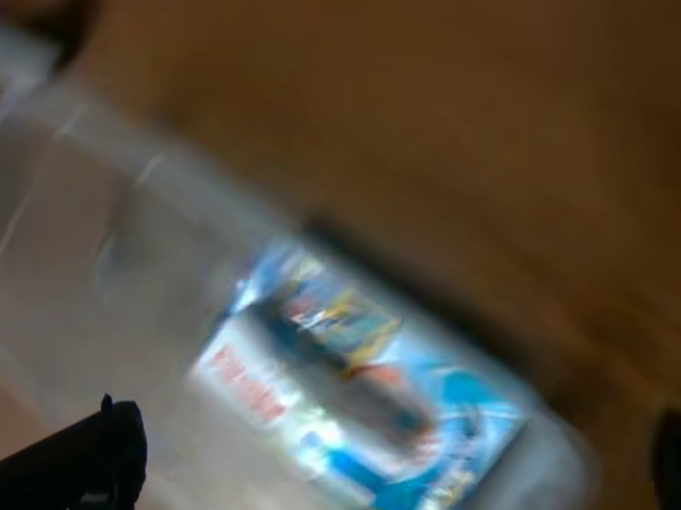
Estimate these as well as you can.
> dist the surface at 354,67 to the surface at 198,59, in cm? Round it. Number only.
10
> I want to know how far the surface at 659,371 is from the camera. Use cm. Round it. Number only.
27
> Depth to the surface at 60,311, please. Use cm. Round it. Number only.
38
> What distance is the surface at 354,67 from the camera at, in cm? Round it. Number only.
31
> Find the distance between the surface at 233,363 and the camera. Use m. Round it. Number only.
0.28
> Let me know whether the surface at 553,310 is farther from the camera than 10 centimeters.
Yes
